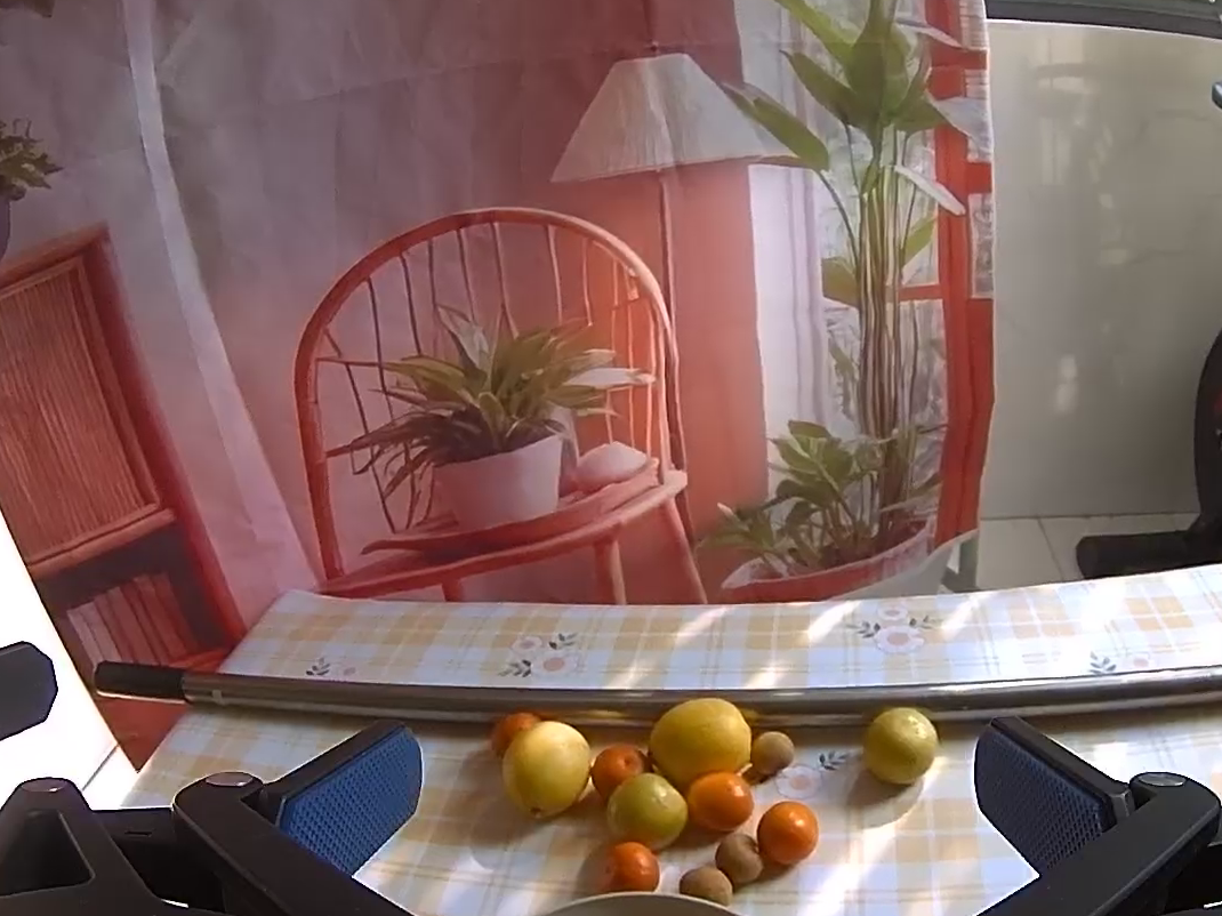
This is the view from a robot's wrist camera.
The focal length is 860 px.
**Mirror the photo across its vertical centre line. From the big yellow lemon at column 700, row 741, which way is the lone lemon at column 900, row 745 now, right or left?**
Left

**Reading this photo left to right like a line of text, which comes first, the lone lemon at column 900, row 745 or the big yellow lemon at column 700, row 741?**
The big yellow lemon

